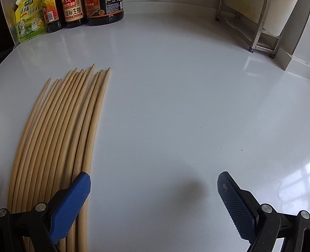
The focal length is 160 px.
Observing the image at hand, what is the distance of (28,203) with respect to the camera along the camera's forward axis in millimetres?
96

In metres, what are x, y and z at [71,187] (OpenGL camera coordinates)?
(-0.053, -0.038, -0.084)

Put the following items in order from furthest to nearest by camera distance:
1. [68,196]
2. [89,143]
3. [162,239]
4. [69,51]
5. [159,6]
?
[159,6], [69,51], [89,143], [162,239], [68,196]

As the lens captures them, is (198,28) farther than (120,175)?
Yes

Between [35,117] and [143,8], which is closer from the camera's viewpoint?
[35,117]

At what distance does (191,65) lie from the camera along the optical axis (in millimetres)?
221

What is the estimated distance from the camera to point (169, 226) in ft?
0.332

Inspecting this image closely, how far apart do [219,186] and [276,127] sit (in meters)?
0.132

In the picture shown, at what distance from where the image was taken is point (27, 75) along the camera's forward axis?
212 mm

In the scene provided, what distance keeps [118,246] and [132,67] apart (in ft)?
0.691

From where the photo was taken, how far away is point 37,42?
12.41 inches

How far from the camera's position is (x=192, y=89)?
0.618 feet

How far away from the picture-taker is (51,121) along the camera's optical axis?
0.149 metres

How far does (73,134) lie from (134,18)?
15.05 inches

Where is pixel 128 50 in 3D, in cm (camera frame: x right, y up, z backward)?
(-4.3, 12.5, -24.1)

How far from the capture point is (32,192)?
0.103 metres

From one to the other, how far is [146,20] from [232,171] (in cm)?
40.0
